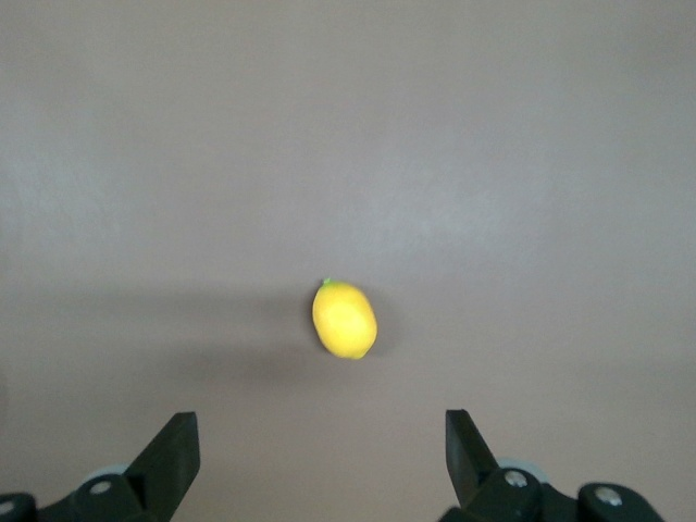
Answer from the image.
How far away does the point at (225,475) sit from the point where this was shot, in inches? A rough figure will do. about 19in
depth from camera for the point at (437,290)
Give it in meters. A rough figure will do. about 0.48m
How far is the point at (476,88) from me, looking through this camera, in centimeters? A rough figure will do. about 47cm
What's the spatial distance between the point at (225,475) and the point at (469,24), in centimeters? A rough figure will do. about 58cm
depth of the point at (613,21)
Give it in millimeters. about 465mm
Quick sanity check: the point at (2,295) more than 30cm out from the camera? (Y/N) Y
